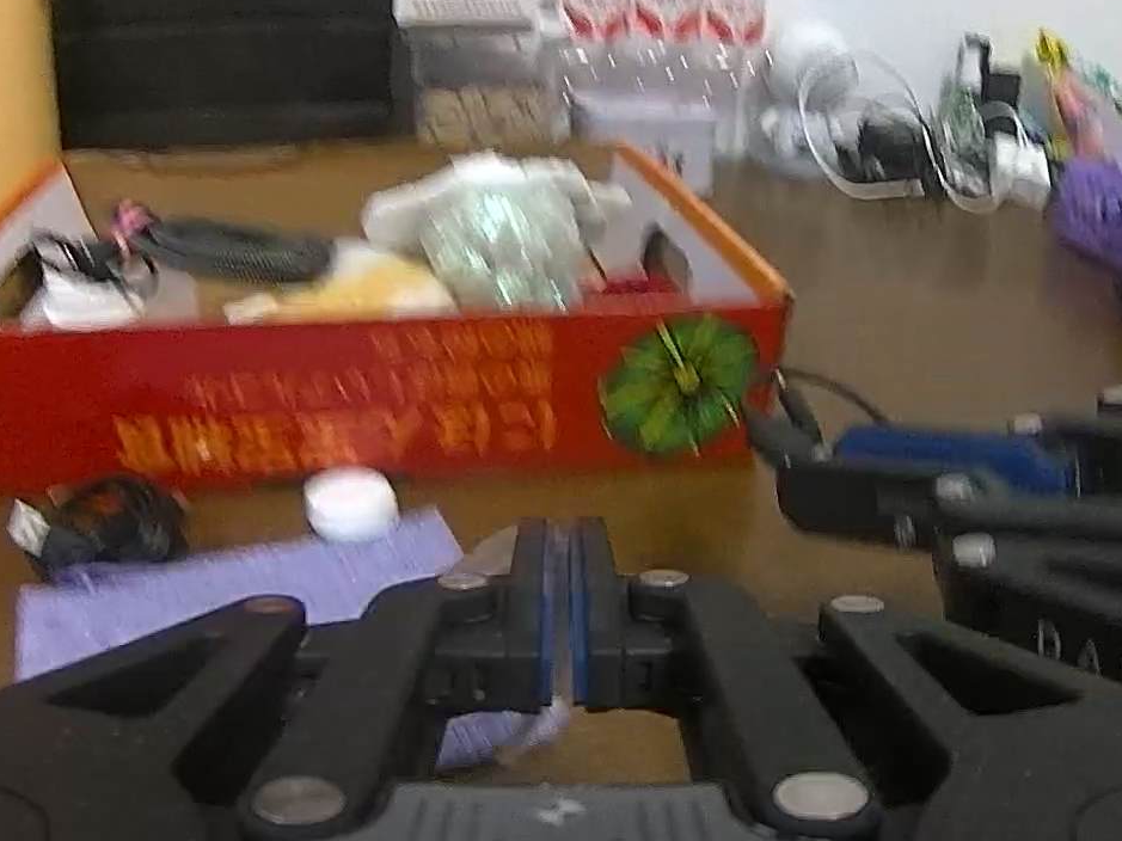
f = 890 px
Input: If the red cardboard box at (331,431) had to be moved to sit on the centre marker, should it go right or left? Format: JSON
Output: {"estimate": "right"}
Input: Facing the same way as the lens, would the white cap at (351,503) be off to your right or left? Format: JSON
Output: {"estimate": "left"}
